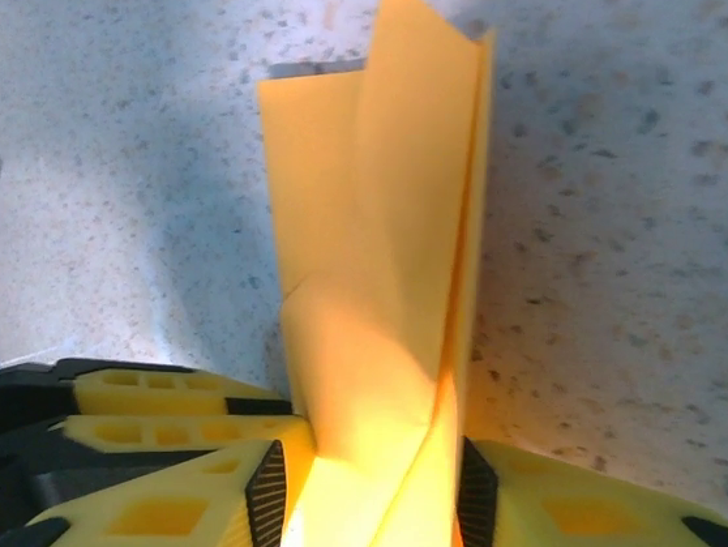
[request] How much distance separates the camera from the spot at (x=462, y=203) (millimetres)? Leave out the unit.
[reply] 97
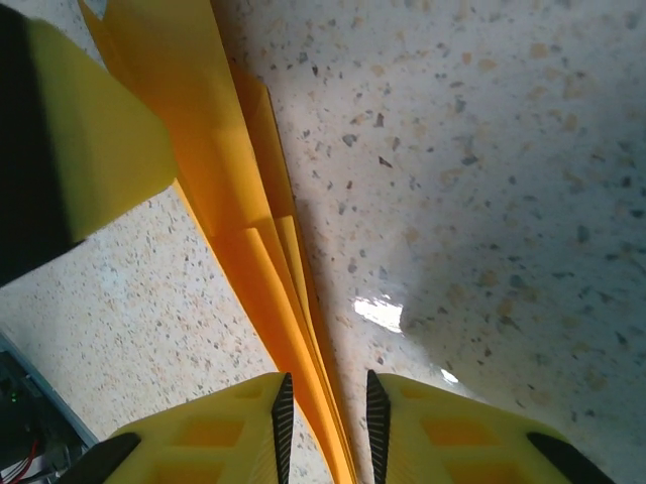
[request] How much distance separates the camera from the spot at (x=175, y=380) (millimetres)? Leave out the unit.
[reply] 194
